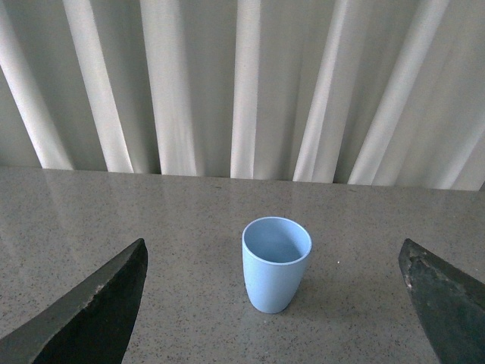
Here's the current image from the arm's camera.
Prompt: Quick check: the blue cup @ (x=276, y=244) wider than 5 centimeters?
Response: yes

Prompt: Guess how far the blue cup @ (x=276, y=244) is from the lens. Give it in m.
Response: around 0.397 meters

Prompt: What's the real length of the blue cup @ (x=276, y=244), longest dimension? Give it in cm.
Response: around 11.7 centimeters

